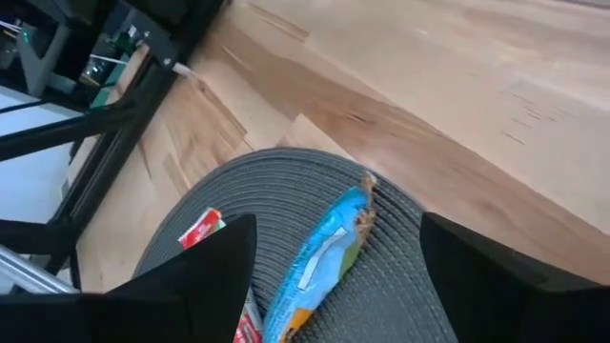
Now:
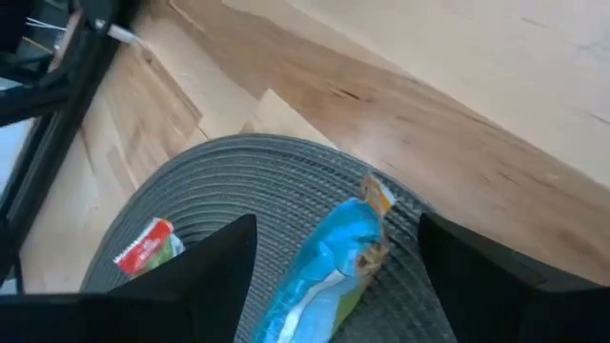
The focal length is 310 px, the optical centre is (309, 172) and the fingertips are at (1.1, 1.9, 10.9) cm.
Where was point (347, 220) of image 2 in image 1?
[349, 197]
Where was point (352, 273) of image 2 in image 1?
[351, 229]
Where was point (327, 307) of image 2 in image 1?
[336, 256]
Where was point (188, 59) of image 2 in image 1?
[236, 89]
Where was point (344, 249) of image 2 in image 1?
[347, 213]
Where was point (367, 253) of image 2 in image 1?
[361, 216]
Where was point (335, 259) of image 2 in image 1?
[341, 220]
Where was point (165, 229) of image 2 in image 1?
[215, 216]
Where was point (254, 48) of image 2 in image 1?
[290, 84]
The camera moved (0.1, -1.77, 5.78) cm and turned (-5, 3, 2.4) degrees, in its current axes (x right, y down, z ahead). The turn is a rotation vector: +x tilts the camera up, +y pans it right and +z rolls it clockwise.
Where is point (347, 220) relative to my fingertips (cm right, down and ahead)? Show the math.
Same point in image 1: (349, 197)
Lens distortion: small
With the camera's turn undone = (349, 197) rotated by (5, -3, -2.4) degrees = (333, 168)
Parallax in y = 168 − 220 = -52 px
Pixels from centre = 168 − 172 = -4 px
Depth = (focal length × move down − pixels from centre × move ahead) ÷ parallax = (310 × (-1.77) − (-4) × 5.78) ÷ (-52) = (-548.7 − (-23.12)) ÷ (-52) = -525.58 ÷ (-52) = 10.1 cm
Right of the camera = (x − centre x) × depth ÷ focal length = (347 − 309) × 10.1 ÷ 310 = 1.2 cm
Down from the camera = (y − centre y) × depth ÷ focal length = (220 − 172) × 10.1 ÷ 310 = 1.6 cm
Offset = (right, down, depth) − fingertips = (1.2, 1.6, 10.1) − (1.1, 1.9, 10.9) = (0.1, -0.3, -0.8) cm
If I closed now, would that point be between the fingertips? yes
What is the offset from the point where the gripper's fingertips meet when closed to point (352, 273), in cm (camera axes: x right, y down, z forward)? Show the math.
Same point in image 1: (351, 229)
Lens distortion: small
With the camera's turn undone = (351, 229) rotated by (5, -3, -2.4) degrees = (336, 200)
Parallax in y = 200 − 273 = -73 px
Pixels from centre = 200 − 172 = 28 px
Depth = (focal length × move down − pixels from centre × move ahead) ÷ parallax = (310 × (-1.77) − 28 × 5.78) ÷ (-73) = (-548.7 − 161.84) ÷ (-73) = -710.54 ÷ (-73) = 9.7 cm
Right of the camera = (x − centre x) × depth ÷ focal length = (352 − 309) × 9.7 ÷ 310 = 1.3 cm
Down from the camera = (y − centre y) × depth ÷ focal length = (273 − 172) × 9.7 ÷ 310 = 3.2 cm
Offset = (right, down, depth) − fingertips = (1.3, 3.2, 9.7) − (1.1, 1.9, 10.9) = (0.2, 1.3, -1.2) cm
If I closed now, would that point be between the fingertips? yes
